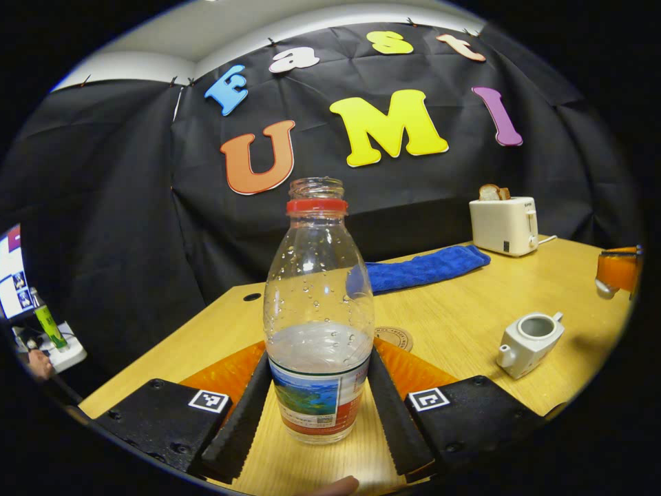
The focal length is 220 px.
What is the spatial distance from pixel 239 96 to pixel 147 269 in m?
0.819

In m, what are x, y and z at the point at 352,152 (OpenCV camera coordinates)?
(0.066, -0.319, 0.584)

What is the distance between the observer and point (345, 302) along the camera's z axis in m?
0.095

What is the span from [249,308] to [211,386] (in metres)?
0.400

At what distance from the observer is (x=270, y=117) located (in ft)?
2.022

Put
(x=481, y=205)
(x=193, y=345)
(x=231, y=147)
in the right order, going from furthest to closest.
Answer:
(x=231, y=147), (x=481, y=205), (x=193, y=345)

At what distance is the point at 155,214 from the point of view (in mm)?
559

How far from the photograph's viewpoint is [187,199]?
644 millimetres

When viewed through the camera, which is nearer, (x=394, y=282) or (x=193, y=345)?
(x=193, y=345)

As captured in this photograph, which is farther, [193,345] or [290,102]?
[290,102]

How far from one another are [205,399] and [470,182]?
76.6cm

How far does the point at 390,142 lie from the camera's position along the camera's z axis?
1.853ft

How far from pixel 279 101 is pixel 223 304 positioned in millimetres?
783

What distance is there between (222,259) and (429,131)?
843 mm

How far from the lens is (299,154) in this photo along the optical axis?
0.607 m

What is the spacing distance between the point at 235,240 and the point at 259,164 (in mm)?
289

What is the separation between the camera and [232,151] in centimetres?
63.8

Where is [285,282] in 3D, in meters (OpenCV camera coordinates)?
(-0.020, 0.018, 0.096)

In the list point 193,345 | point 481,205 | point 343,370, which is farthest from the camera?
point 481,205

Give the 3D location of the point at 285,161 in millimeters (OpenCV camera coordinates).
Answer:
(-137, -303, 613)

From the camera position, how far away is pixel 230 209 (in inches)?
25.47

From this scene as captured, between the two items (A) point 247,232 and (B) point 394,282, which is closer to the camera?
(B) point 394,282

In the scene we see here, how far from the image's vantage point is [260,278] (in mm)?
702
